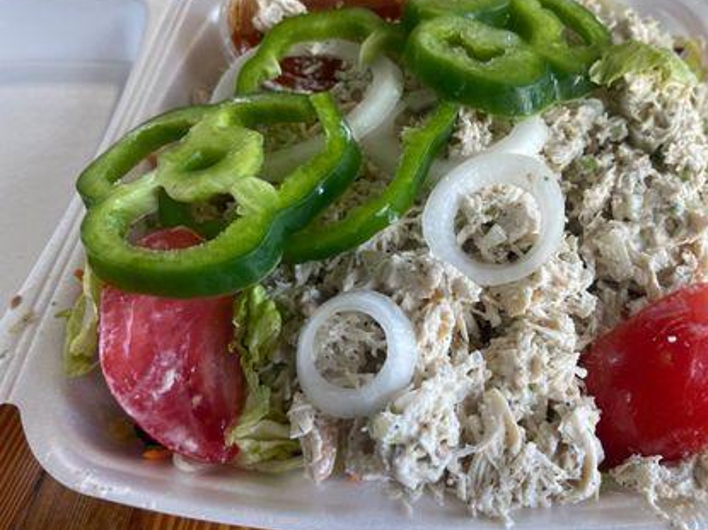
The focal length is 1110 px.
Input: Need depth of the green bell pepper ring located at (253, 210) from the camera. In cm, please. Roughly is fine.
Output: ~31cm
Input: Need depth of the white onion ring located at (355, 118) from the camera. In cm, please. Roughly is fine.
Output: ~36cm
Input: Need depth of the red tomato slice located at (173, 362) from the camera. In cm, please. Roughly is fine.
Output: ~31cm
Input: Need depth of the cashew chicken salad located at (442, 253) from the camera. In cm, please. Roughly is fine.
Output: ~33cm
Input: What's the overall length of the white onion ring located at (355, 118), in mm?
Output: ~62mm
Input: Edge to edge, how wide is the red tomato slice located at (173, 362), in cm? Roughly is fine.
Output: ~4cm
